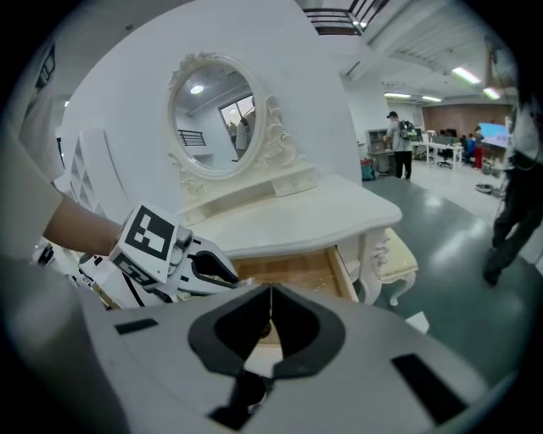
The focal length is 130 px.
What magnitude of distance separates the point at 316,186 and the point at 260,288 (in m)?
0.477

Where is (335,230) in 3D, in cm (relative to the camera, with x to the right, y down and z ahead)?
(12.1, 2.4, 23.2)

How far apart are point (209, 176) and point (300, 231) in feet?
1.891

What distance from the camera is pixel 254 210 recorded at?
0.485 meters

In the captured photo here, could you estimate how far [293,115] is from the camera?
19.14 inches

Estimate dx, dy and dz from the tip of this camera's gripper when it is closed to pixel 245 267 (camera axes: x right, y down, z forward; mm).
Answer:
(-88, 118, 321)

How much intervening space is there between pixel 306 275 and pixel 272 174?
41.8 cm

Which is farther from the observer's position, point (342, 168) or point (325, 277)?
point (342, 168)

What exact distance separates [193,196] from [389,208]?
0.850 metres

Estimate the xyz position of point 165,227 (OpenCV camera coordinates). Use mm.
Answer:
(-130, 11, 129)

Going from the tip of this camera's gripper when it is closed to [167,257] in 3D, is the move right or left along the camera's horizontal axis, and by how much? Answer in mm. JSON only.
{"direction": "left", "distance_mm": 111}

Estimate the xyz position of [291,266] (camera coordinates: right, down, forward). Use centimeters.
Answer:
(5.6, 14.5, 37.2)

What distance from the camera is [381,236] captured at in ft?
0.831

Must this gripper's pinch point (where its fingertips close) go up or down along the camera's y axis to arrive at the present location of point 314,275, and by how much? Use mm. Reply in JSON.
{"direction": "down", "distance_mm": 99}

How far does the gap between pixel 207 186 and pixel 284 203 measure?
45.8cm

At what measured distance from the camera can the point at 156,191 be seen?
2.289 ft

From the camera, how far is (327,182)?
50.0cm

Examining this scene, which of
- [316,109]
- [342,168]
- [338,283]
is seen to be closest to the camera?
[338,283]

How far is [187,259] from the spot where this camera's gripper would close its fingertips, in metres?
0.138

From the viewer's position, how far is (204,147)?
59.2 cm

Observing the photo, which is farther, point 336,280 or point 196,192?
point 196,192

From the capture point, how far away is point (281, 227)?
313mm

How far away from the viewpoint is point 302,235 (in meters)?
0.258

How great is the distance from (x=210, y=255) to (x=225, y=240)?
0.153 meters

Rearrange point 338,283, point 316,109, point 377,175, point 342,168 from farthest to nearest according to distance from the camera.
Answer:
1. point 377,175
2. point 342,168
3. point 316,109
4. point 338,283

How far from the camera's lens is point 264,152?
54.5 cm

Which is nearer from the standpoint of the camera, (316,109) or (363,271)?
(363,271)
